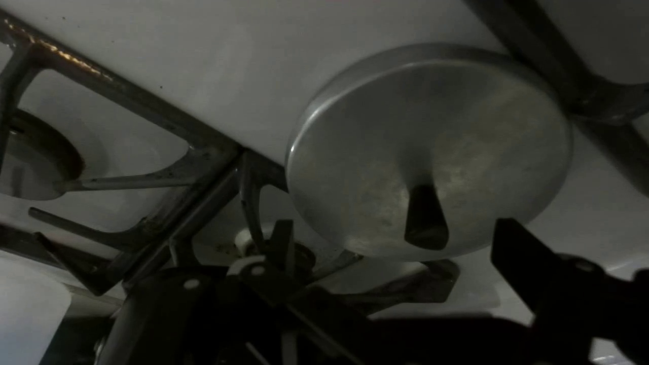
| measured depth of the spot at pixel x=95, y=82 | 7.6 in |
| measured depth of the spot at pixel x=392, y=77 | 6.4 in |
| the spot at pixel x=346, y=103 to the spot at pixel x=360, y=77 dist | 0.5 in |
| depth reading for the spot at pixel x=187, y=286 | 4.1 in |
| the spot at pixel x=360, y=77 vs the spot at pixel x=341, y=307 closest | the spot at pixel x=341, y=307 |
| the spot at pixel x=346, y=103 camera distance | 6.8 in |
